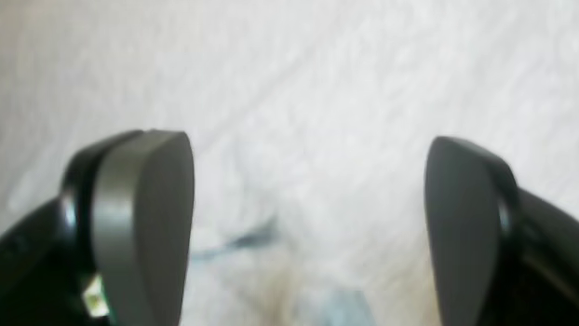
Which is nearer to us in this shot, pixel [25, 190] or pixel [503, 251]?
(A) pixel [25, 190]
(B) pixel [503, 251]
(B) pixel [503, 251]
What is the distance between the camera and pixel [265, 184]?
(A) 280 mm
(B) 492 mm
(A) 280 mm
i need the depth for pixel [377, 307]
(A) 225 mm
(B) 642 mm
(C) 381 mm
(A) 225 mm
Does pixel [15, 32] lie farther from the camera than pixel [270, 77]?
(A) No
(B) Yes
(B) Yes
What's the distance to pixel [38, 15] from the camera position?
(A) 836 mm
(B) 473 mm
(B) 473 mm
